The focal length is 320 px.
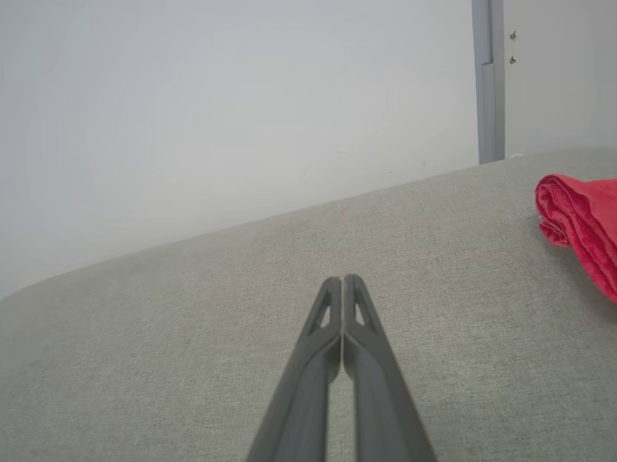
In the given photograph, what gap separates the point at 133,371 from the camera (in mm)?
303

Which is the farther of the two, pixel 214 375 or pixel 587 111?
pixel 587 111

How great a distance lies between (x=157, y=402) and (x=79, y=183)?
0.617 m

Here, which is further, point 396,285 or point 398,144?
point 398,144

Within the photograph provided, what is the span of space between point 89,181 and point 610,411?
2.794 ft

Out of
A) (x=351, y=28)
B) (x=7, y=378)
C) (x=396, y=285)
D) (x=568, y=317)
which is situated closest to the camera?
(x=568, y=317)

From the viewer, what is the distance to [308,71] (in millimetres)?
559

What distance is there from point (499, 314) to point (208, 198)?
0.617 meters

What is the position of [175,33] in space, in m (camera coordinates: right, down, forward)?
(-0.221, -0.331, 0.541)

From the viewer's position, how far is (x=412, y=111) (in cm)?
58.5

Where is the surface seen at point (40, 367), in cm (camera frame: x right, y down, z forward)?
(-29.5, 15.1, 36.4)

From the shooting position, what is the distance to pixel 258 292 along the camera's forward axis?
335mm

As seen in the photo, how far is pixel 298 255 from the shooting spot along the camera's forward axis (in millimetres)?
366

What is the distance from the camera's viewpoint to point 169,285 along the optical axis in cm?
41.2

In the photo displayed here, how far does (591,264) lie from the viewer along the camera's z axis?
0.185 m

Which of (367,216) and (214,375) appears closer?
(214,375)

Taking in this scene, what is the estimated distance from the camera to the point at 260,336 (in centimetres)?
28.3

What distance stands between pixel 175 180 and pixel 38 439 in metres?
0.499

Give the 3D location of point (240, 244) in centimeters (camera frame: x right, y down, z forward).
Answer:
(-9.1, 1.9, 44.1)

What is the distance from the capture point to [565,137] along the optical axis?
1.857 feet

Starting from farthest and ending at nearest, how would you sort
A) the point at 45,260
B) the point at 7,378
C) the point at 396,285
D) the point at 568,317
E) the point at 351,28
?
the point at 45,260 → the point at 351,28 → the point at 7,378 → the point at 396,285 → the point at 568,317

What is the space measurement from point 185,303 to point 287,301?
13.1cm

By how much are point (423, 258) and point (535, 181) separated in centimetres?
17.8
